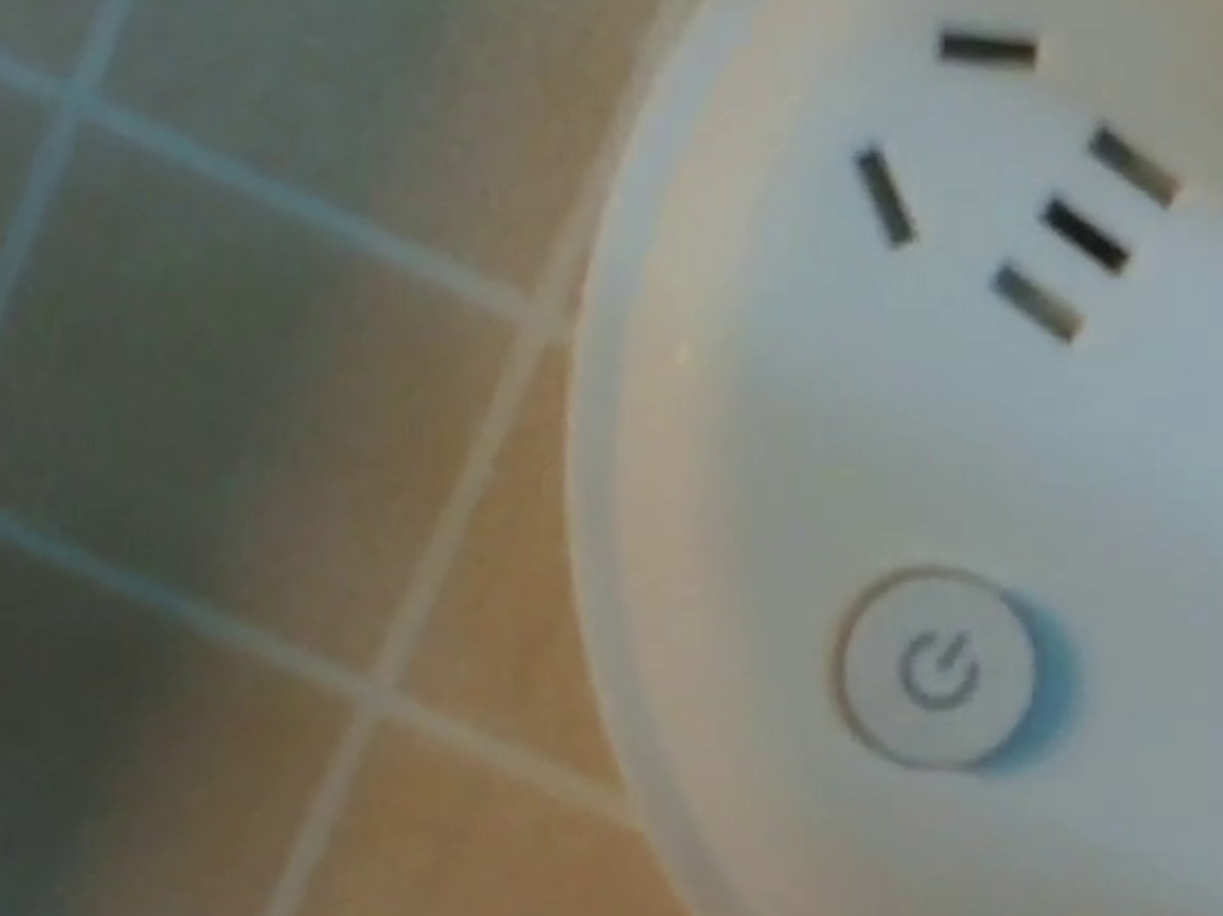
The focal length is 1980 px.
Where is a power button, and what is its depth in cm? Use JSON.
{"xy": [934, 643], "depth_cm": 15.4}
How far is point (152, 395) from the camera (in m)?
0.188
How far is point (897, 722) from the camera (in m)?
0.154
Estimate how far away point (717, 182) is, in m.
0.157
